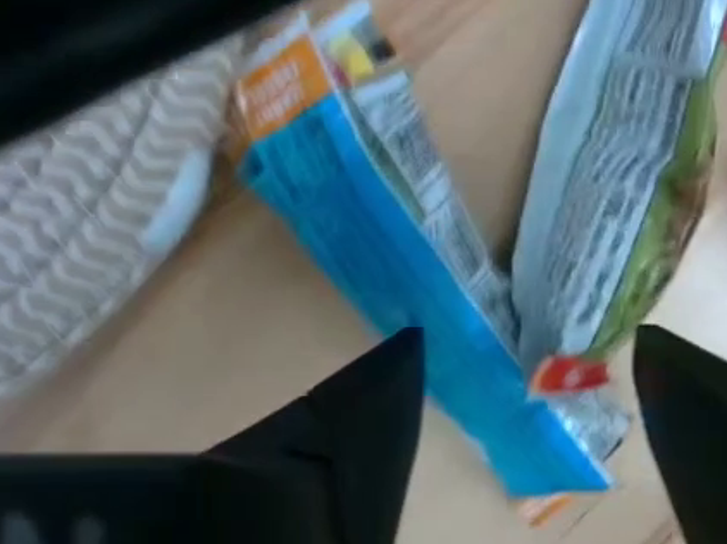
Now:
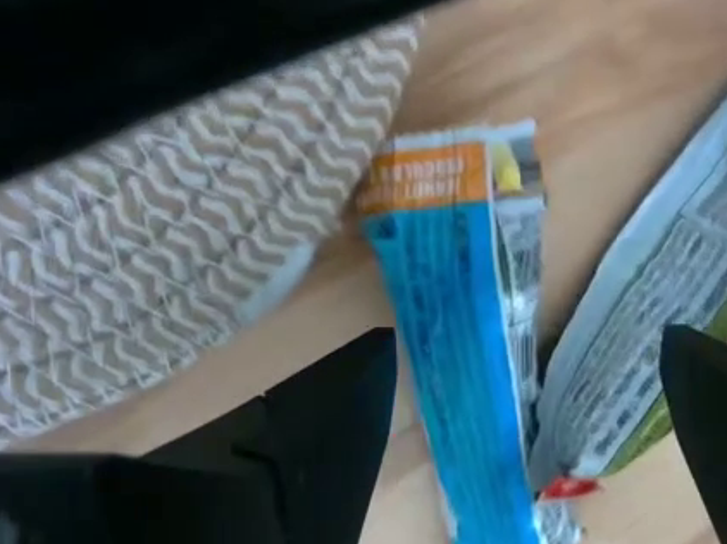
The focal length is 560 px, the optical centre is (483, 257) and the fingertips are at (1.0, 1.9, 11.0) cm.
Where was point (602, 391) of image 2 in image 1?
[572, 260]
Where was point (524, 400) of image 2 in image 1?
[487, 296]
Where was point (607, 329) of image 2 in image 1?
[567, 200]
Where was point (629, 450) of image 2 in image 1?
[617, 313]
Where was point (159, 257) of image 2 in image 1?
[40, 197]
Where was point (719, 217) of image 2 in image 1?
[648, 45]
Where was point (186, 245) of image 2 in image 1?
[67, 177]
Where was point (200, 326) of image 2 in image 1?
[107, 265]
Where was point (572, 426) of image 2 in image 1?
[550, 305]
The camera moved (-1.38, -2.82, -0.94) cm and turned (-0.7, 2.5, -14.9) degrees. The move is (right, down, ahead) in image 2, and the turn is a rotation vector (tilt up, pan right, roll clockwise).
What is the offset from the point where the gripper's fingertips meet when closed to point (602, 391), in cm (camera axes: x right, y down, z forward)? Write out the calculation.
In image 1: (572, 260)
Lens distortion: small
Corrected for the turn = (572, 260) rotated by (0.7, -2.5, 14.9) degrees = (545, 273)
Shift in y = 273 - 391 = -118 px
Pixels from centre = 273 - 257 = 16 px
Depth = (focal length * move down - pixels from centre * move ahead) / shift = (560 * (-2.82) - 16 * (-0.94)) / (-118) = (-1579.2 - (-15.04)) / (-118) = -1564.16 / (-118) = 13.3 cm
Right of the camera = (x - centre x) * depth / focal length = (602 - 483) * 13.3 / 560 = 2.8 cm
Down from the camera = (y - centre y) * depth / focal length = (391 - 257) * 13.3 / 560 = 3.2 cm
Offset = (right, down, depth) - fingertips = (2.8, 3.2, 13.3) - (1.0, 1.9, 11.0) = (1.8, 1.3, 2.3) cm
Between the fingers? no
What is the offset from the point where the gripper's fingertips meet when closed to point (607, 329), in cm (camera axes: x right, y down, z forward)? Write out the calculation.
In image 1: (567, 200)
Lens distortion: small
Corrected for the turn = (567, 200) rotated by (0.7, -2.5, 14.9) degrees = (555, 214)
Shift in y = 214 - 329 = -115 px
Pixels from centre = 214 - 257 = -43 px
Depth = (focal length * move down - pixels from centre * move ahead) / shift = (560 * (-2.82) - (-43) * (-0.94)) / (-115) = (-1579.2 - 40.42) / (-115) = -1619.62 / (-115) = 14.1 cm
Right of the camera = (x - centre x) * depth / focal length = (607 - 483) * 14.1 / 560 = 3.1 cm
Down from the camera = (y - centre y) * depth / focal length = (329 - 257) * 14.1 / 560 = 1.8 cm
Offset = (right, down, depth) - fingertips = (3.1, 1.8, 14.1) - (1.0, 1.9, 11.0) = (2.1, -0.1, 3.1) cm
Between the fingers? no
